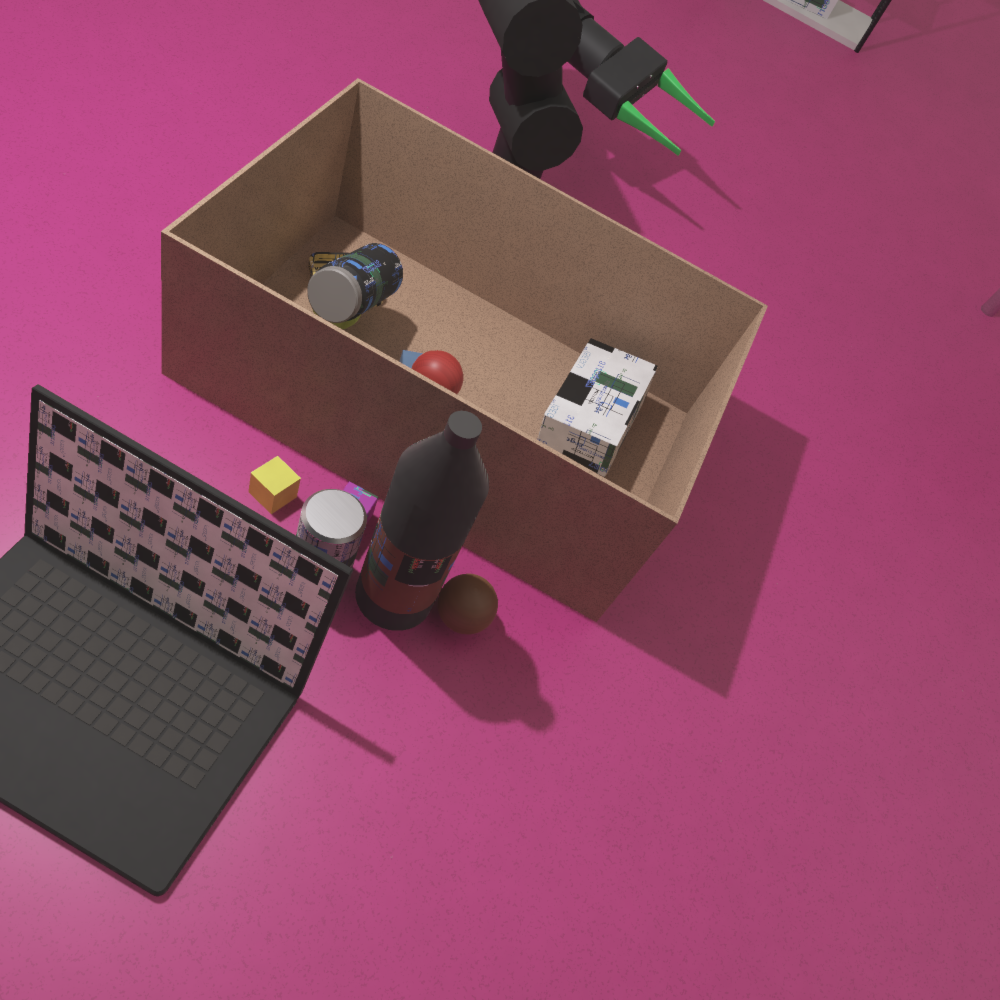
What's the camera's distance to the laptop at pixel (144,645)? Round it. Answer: 36 inches
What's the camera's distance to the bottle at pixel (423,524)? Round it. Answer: 33 inches
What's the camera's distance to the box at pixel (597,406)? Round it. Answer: 47 inches
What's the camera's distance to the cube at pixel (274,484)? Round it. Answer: 40 inches
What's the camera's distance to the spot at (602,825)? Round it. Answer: 38 inches
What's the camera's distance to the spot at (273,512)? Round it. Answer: 41 inches
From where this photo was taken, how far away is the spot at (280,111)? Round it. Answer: 57 inches
